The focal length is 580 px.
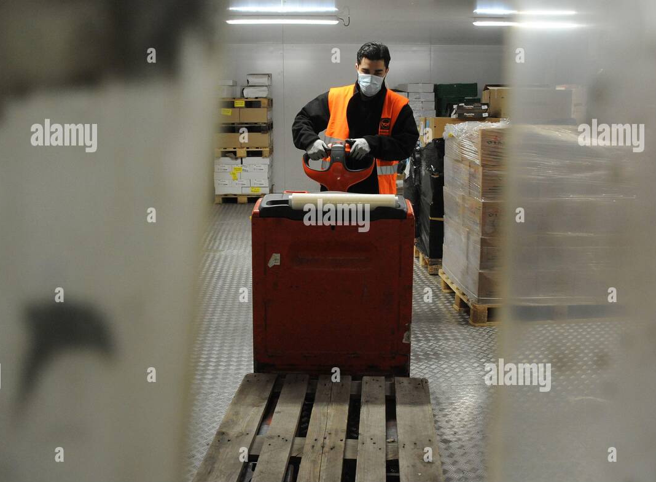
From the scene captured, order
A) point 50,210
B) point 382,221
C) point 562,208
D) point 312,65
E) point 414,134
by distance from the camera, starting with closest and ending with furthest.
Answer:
point 50,210
point 562,208
point 382,221
point 414,134
point 312,65

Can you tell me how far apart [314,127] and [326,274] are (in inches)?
46.0

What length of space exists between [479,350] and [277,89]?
8293 millimetres

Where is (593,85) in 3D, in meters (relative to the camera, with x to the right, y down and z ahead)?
(0.71, -0.42, 1.54)

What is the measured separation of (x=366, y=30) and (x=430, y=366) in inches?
282

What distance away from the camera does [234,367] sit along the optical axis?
3.29 metres

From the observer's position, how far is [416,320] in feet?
13.7

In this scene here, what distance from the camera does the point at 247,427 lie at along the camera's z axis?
7.23 feet

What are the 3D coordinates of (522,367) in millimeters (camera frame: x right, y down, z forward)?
(675, 439, 1987)

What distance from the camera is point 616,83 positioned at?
4.76ft

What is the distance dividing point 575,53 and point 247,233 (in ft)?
19.2

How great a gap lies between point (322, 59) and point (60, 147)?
10276 mm

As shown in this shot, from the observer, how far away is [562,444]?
176cm

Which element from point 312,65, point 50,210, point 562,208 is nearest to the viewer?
point 50,210

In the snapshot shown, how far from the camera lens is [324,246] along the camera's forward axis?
2.55 m

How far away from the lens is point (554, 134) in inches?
80.0

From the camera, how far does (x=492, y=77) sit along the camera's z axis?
37.1 feet

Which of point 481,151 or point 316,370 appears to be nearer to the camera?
point 316,370

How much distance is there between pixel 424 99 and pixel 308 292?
8.50 meters

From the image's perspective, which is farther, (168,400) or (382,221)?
(382,221)

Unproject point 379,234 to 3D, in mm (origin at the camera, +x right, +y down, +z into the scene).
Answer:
(223, -26, 2495)

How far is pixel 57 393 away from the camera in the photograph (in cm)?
98

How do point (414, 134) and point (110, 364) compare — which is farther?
point (414, 134)
